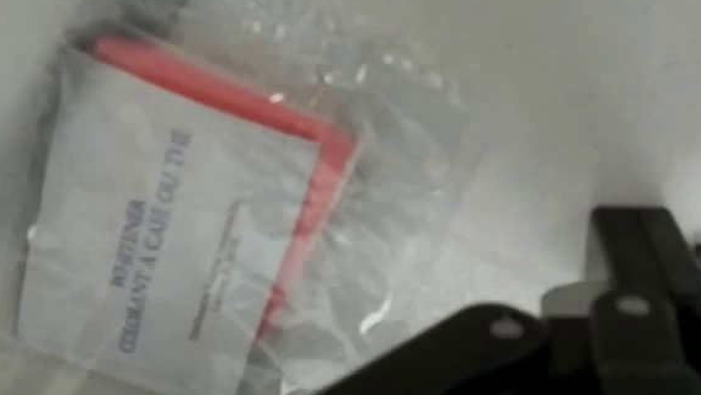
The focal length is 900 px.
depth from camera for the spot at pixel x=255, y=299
Around 6.6 in.

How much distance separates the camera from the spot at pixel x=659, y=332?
I'd estimate 4.6 in.

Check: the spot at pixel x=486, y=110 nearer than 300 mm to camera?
Yes

